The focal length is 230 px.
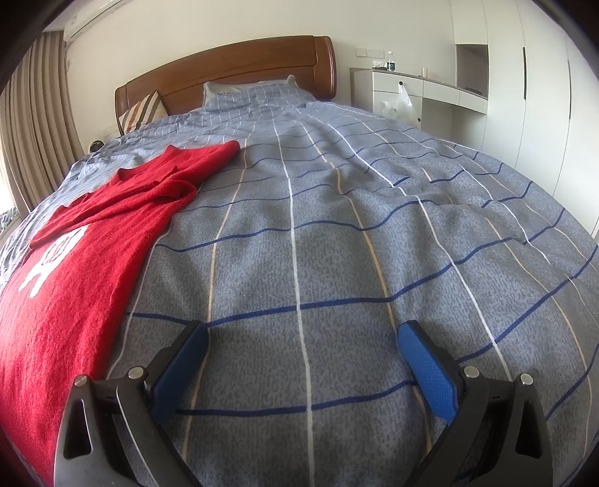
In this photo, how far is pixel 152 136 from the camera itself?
2.908 ft

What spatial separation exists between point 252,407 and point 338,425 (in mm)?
32

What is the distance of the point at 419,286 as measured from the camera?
0.346 ft

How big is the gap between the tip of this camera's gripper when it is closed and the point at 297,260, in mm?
36

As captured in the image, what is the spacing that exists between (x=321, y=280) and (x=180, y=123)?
1277 mm

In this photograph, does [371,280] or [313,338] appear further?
[371,280]

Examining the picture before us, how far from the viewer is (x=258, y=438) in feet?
0.205

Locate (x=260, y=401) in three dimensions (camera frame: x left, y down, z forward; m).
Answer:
(0.016, 0.054, 0.073)

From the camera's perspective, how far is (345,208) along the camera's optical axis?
15.6cm

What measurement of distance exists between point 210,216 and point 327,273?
10.1 cm

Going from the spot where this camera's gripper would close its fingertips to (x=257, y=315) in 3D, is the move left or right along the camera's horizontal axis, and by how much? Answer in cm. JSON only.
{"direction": "left", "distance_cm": 2.1}

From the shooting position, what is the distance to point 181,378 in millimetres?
69

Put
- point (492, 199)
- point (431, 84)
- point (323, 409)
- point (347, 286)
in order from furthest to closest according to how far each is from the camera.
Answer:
point (431, 84) > point (492, 199) > point (347, 286) > point (323, 409)

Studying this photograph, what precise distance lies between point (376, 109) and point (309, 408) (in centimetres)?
165.6

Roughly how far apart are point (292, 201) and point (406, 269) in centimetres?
9.8

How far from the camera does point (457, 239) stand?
0.397 feet

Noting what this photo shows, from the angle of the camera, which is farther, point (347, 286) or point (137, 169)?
point (137, 169)

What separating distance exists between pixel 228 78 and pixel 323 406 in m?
1.857

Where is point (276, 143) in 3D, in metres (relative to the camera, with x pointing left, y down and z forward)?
(0.037, -0.162, 0.299)

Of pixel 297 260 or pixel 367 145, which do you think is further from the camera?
pixel 367 145

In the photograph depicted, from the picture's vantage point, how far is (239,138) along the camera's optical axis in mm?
338

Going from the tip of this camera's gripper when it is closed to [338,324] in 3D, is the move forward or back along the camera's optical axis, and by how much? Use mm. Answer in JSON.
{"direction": "back", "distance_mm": 36}

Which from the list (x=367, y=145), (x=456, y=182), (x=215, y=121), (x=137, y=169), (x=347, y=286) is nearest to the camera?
(x=347, y=286)

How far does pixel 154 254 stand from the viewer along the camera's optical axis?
12.8 centimetres

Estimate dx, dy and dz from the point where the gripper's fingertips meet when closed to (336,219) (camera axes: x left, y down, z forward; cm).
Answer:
(-2.1, -6.1, 1.6)

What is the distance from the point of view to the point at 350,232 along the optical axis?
13.7 centimetres

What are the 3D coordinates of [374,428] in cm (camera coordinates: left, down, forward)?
(-2.6, 6.1, 6.3)
